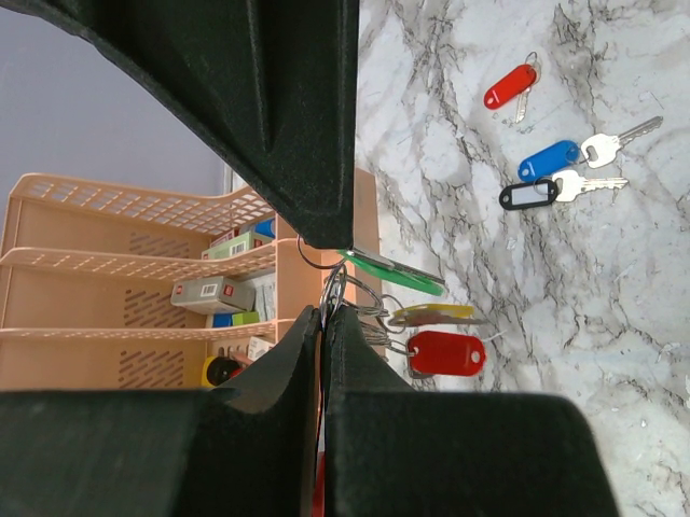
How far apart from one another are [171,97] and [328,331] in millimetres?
72

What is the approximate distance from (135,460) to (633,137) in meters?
0.370

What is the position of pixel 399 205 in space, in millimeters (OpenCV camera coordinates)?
(53, -62, 443)

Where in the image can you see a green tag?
(395,275)

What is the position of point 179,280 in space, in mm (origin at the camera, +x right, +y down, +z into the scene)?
(-235, 23, 585)

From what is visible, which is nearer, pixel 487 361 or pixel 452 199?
pixel 487 361

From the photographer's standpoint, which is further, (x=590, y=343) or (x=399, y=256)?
(x=399, y=256)

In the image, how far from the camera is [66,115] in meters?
0.551

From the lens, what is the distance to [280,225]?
0.435m

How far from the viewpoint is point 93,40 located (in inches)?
3.69

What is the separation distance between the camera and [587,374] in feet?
0.996

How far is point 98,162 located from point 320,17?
58.4cm

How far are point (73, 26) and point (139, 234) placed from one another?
536mm

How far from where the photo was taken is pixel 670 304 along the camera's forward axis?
0.277 m

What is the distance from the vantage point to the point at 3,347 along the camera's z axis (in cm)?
45.1

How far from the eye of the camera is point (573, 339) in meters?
0.313

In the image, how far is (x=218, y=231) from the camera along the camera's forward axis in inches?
24.95

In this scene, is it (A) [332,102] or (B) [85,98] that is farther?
(B) [85,98]
